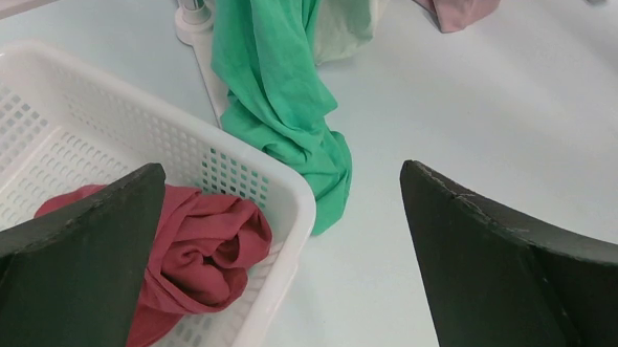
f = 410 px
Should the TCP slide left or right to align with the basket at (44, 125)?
left
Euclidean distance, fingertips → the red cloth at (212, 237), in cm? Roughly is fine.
~20 centimeters
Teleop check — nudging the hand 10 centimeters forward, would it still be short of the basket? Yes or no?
yes
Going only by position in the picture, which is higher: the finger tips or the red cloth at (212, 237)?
the finger tips
